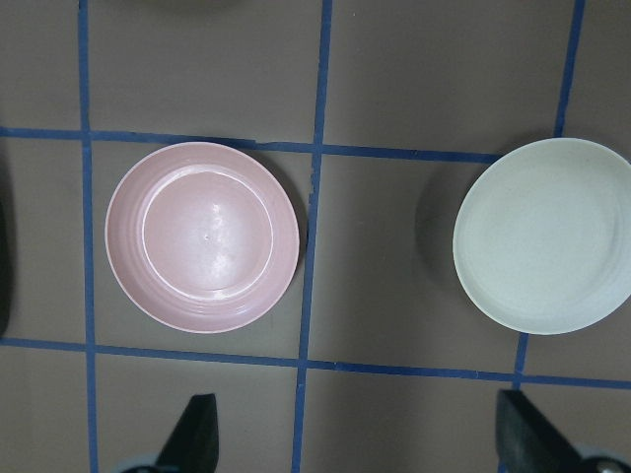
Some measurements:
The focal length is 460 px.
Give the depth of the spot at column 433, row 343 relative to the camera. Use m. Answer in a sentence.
The depth of the spot at column 433, row 343 is 0.513 m.
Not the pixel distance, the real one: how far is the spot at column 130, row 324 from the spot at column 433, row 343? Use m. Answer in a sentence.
distance from the spot at column 130, row 324 to the spot at column 433, row 343 is roughly 0.342 m
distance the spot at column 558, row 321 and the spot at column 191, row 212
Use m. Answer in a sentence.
The 3D distance between the spot at column 558, row 321 and the spot at column 191, row 212 comes to 0.409 m.
